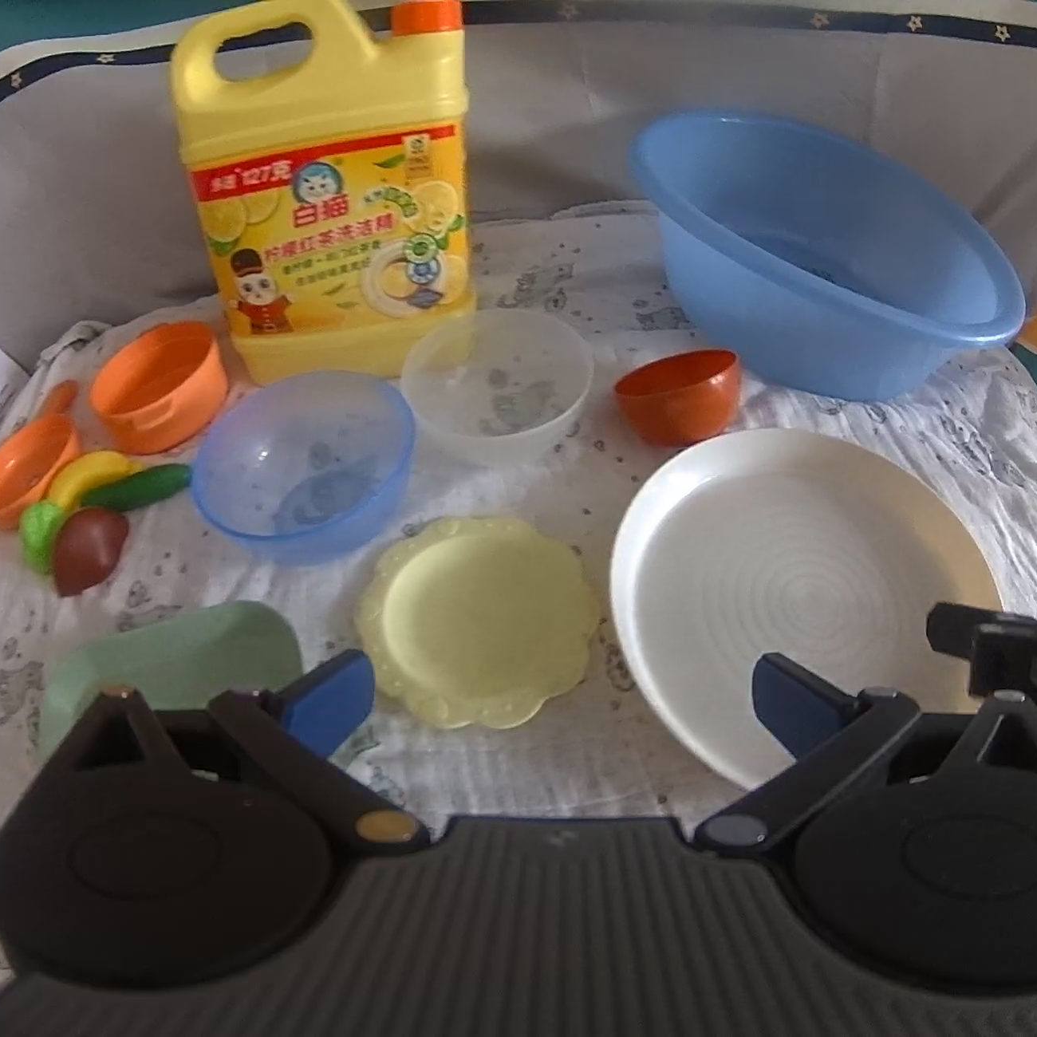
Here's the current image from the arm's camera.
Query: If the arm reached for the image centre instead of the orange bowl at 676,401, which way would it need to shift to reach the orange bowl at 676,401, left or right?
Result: Right
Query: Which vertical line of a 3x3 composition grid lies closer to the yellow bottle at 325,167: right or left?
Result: Left
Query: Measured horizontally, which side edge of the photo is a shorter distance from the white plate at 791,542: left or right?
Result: Right
